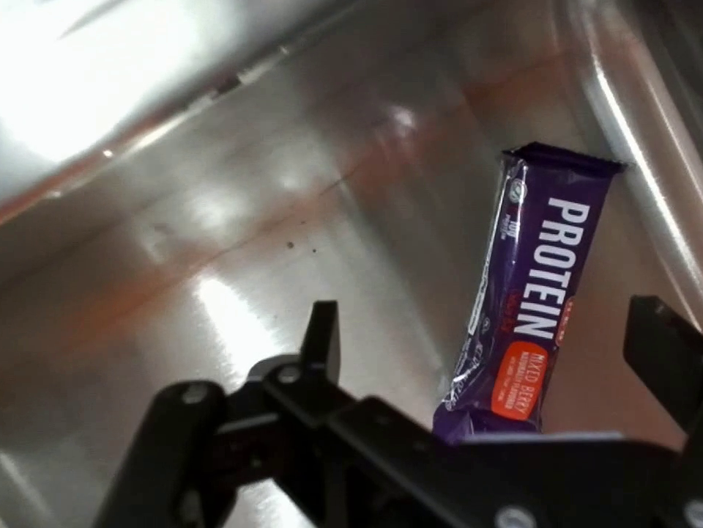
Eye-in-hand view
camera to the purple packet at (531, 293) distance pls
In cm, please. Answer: The depth of the purple packet at (531, 293) is 20.9 centimetres.
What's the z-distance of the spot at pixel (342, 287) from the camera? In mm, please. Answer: From where the picture was taken, the spot at pixel (342, 287) is about 237 millimetres away.
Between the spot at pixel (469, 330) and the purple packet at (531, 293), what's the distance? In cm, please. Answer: The actual distance between the spot at pixel (469, 330) and the purple packet at (531, 293) is close to 3.5 centimetres.
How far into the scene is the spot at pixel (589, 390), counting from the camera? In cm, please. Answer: The z-distance from the camera to the spot at pixel (589, 390) is 23.1 centimetres.
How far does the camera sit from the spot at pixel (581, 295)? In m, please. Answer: The distance from the camera to the spot at pixel (581, 295) is 0.222 metres.
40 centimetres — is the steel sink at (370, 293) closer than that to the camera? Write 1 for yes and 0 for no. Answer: 1
